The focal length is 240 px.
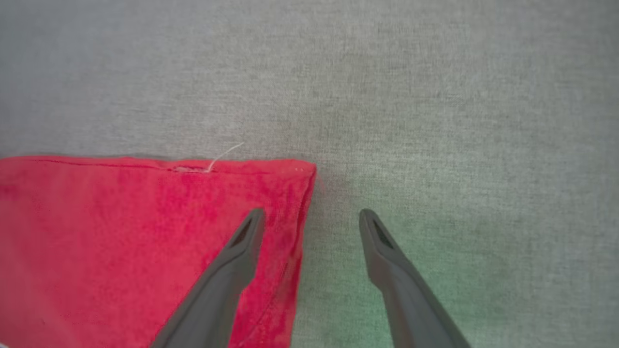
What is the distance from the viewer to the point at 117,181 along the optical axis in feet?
0.468

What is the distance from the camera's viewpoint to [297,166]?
0.422ft

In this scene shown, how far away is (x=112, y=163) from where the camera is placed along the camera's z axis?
14.5 cm

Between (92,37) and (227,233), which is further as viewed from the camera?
(92,37)

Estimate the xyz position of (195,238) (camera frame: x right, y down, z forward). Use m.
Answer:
(-0.062, 0.036, 0.130)

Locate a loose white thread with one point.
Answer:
(211,166)

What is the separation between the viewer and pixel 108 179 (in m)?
0.144

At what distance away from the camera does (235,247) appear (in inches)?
3.19

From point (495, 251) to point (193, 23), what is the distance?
9.09 inches

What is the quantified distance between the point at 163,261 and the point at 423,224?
0.462ft

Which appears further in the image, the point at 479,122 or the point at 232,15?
the point at 232,15

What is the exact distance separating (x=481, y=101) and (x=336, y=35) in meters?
0.092

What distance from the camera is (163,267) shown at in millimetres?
130

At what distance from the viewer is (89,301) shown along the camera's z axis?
0.132 m

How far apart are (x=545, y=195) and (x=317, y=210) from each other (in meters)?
0.114

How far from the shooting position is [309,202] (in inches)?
5.00

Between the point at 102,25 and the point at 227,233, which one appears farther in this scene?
the point at 102,25

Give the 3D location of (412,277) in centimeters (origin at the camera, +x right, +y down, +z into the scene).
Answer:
(3.2, 3.2, 7.2)
